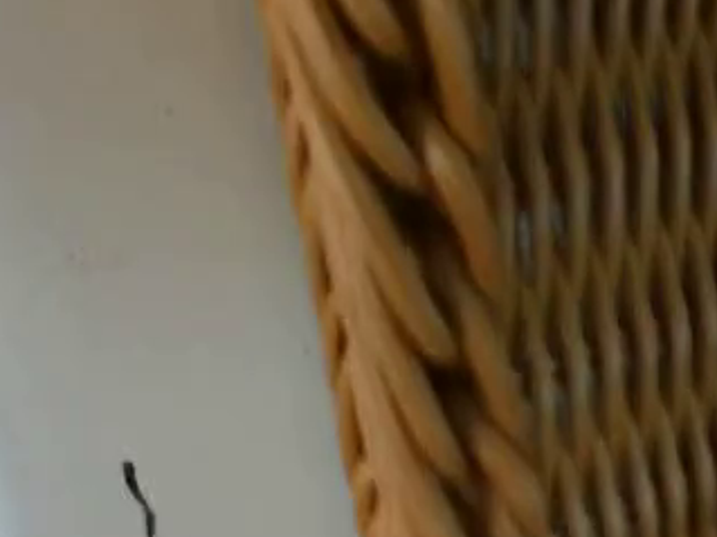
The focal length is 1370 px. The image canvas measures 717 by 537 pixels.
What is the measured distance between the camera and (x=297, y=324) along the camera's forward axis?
183mm

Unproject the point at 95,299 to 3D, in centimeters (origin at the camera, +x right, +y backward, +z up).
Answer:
(-3.1, -17.1, -0.4)

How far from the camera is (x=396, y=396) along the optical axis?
5.53 inches

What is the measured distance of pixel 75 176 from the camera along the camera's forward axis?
6.57 inches

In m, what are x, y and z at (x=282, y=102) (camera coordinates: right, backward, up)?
(-0.009, -0.168, 0.020)

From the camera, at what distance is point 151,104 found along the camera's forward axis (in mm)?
168

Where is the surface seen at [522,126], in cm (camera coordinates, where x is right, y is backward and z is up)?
(2.1, -17.6, 1.8)

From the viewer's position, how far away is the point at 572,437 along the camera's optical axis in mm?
192

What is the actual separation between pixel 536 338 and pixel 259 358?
1.45 inches

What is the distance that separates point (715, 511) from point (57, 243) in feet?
0.36

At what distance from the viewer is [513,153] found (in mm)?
177

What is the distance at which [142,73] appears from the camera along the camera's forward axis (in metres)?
0.17

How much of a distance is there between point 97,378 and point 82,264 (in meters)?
0.01

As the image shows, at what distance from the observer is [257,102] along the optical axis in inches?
6.79

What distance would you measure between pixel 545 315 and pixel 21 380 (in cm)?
6.7

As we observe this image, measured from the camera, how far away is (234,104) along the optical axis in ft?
0.56

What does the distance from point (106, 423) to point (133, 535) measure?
0.054 feet

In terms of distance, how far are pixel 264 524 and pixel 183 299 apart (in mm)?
35
